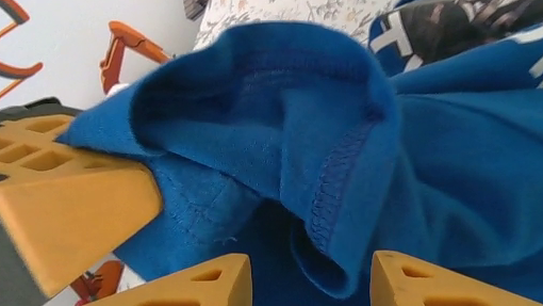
- Determine the lateral and vertical displacement of the end effector required to align it with the blue cloth @ 292,157 in the tool frame. Round it.
- left by 1 centimetre, up by 1 centimetre
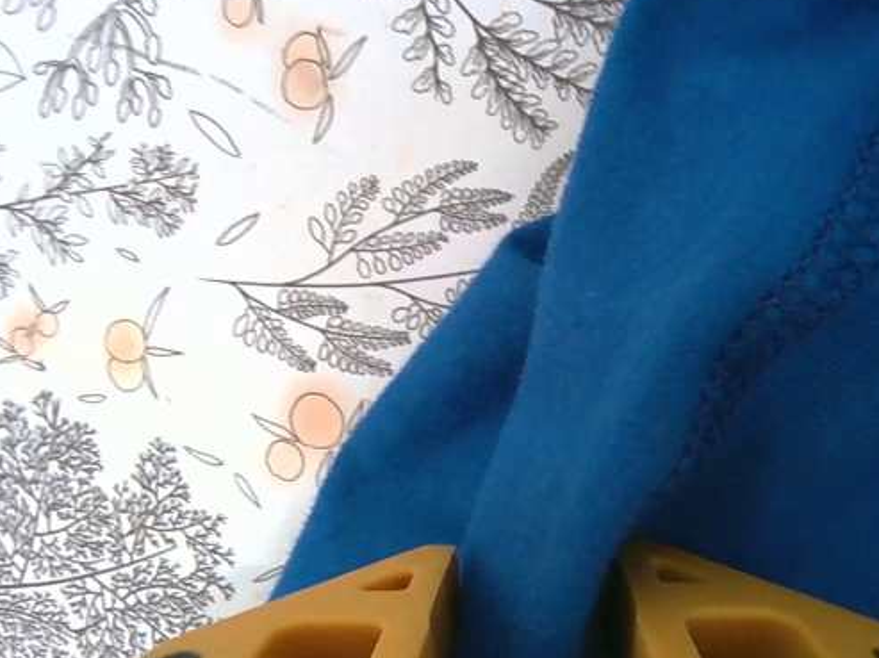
- Determine the lateral and vertical displacement of the end effector required to align it with the blue cloth @ 790,343 in the tool frame. Round it.
- right by 3 centimetres, up by 4 centimetres
